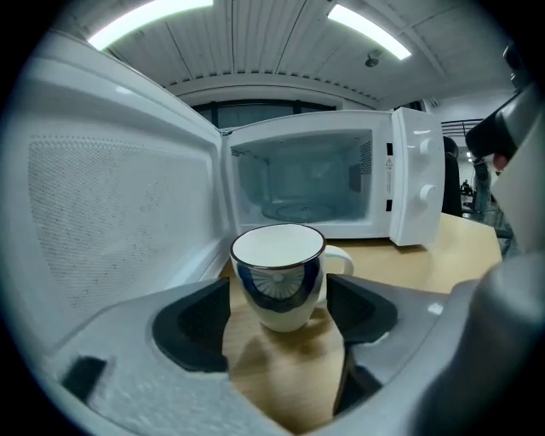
Prompt: depth of pixel (193, 197)
I need it in mm.
Response: About 159 mm.

Prompt: depth of pixel (264, 247)
I need it in mm.
Response: About 104 mm.

Prompt: depth of pixel (174, 139)
I need it in mm.
Response: About 115 mm.

